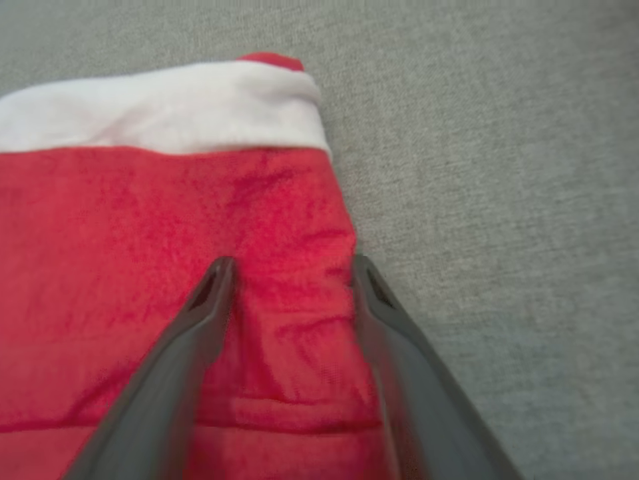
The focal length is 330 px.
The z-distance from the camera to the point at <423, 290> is 9.5 cm.
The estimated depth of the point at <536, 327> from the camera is 8.9 cm.
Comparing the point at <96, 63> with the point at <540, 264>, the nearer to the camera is the point at <540, 264>.
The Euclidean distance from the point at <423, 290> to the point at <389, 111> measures 5.9 cm.
